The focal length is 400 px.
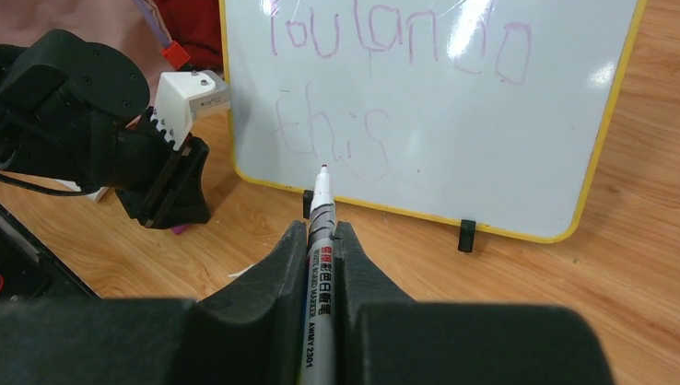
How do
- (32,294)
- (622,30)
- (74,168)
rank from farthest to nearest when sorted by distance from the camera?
(32,294) → (74,168) → (622,30)

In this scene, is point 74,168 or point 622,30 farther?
point 74,168

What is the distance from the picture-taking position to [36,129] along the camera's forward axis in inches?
10.44

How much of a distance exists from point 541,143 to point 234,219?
0.323m

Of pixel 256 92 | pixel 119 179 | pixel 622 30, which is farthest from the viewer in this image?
pixel 256 92

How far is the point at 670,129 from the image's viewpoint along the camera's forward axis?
40.3cm

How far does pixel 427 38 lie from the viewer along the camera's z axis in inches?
12.44

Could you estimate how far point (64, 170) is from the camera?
302mm

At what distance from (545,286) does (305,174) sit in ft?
0.818

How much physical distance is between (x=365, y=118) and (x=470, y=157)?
100mm

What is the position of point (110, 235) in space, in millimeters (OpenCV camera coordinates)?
(-280, 52, 480)

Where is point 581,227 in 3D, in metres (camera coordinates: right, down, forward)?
(0.229, 0.033, 0.373)

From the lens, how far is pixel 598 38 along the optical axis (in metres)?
0.273

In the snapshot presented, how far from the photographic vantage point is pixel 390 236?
1.337 feet

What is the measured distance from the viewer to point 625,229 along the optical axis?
0.364m

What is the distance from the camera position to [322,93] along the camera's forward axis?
370 mm

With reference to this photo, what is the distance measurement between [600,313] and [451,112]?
21.2cm

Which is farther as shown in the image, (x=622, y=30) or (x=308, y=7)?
(x=308, y=7)

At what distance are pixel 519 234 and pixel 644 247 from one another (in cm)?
11.4

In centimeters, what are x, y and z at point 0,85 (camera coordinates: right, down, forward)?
(-23.4, -7.4, 26.7)

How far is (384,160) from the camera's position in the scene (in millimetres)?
373

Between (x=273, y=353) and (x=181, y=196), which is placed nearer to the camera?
(x=273, y=353)

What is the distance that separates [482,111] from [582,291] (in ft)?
0.596
